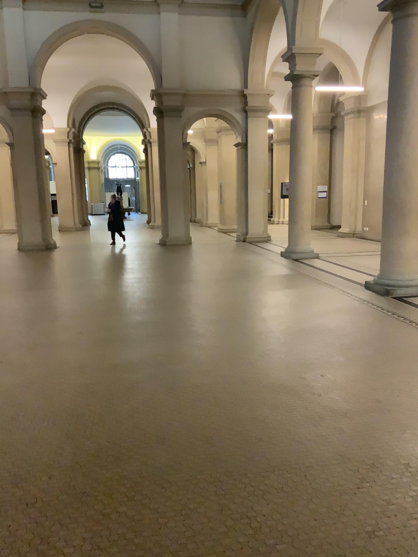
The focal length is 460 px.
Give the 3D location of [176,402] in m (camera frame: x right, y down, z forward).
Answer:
(-0.24, 0.98, 3.49)

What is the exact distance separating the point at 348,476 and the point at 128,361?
2376 mm

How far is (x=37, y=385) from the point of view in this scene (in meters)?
3.86

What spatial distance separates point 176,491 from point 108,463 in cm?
49

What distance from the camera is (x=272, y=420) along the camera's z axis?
10.5 ft

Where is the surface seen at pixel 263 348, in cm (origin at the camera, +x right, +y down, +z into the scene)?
(55, 75, 462)

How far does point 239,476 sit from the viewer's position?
2.57 metres

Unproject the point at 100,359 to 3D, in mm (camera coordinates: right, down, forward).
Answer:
(-1028, 825, 4414)

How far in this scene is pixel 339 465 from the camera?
2.65 meters

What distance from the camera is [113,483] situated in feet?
8.32

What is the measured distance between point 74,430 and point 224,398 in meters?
1.12

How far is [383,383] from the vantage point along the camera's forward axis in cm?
377

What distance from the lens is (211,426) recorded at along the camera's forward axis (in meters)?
3.12

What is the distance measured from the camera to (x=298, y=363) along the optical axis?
422cm

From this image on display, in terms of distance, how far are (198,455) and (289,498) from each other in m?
0.63

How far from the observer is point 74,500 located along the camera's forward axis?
2398mm
